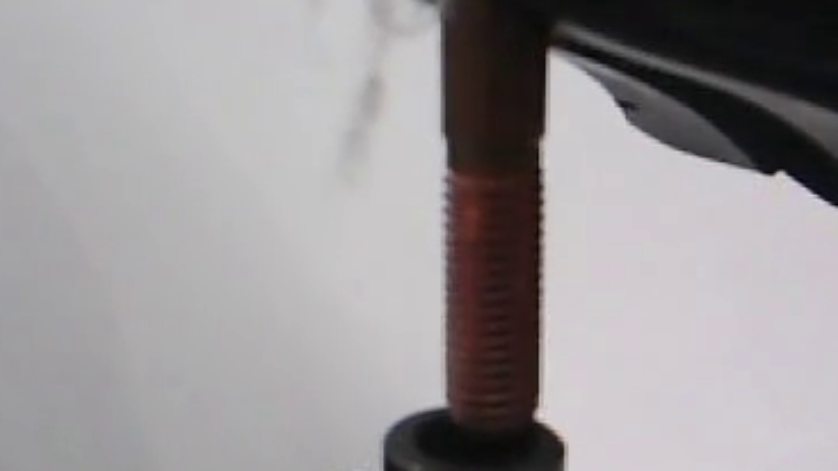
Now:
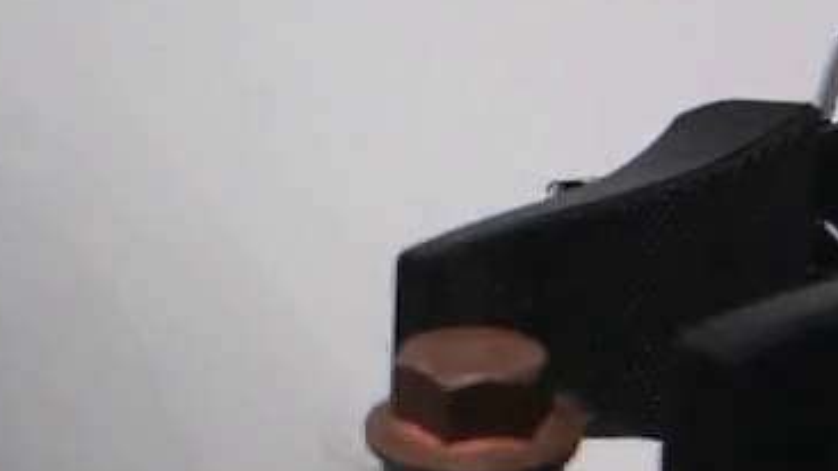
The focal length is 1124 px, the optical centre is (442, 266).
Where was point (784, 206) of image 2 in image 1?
moved
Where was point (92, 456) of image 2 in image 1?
[0, 314]
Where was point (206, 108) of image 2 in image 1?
out of view
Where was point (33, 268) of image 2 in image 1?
out of view
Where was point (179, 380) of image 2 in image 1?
[89, 236]
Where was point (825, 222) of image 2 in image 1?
moved
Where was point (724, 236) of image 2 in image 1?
moved
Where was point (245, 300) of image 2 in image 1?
[156, 154]
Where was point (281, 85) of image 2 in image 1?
out of view
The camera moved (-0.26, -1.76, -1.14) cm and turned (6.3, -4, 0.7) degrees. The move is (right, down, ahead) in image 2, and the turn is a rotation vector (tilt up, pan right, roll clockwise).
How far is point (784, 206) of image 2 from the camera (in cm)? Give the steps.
In image 1: it moved, so can't triangulate
Depth ≈ 16.0 cm
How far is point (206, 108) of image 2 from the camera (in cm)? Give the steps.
In image 1: out of view, so can't triangulate
Depth ≈ 106.5 cm
